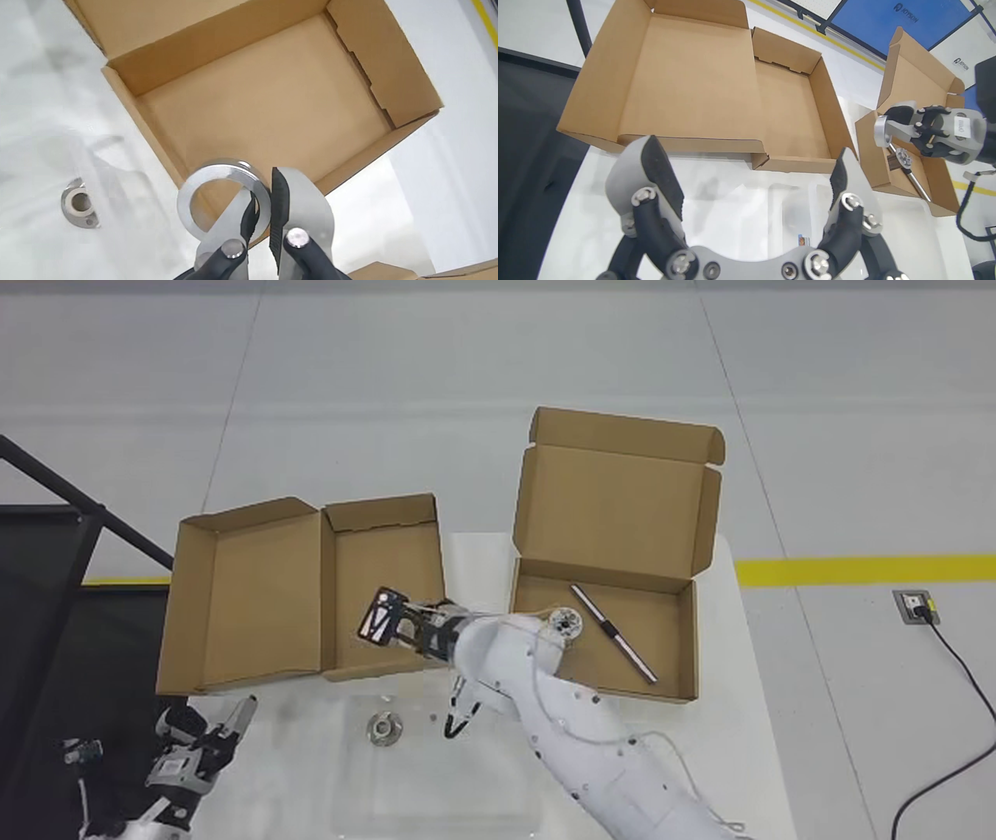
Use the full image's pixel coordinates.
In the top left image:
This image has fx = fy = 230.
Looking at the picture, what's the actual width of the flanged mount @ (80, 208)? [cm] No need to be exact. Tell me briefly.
From the image, the width of the flanged mount @ (80, 208) is estimated at 3 cm.
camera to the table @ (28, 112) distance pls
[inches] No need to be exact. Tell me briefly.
From the viewpoint of this photo, the table @ (28, 112) is 9 in away.
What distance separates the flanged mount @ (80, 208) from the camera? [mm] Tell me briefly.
The flanged mount @ (80, 208) has a depth from the camera of 245 mm.
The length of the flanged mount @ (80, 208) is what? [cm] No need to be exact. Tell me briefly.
At full length, the flanged mount @ (80, 208) measures close to 5 cm.
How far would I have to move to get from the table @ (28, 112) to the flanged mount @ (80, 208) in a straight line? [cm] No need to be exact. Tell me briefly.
The distance separating the table @ (28, 112) and the flanged mount @ (80, 208) is roughly 12 cm.
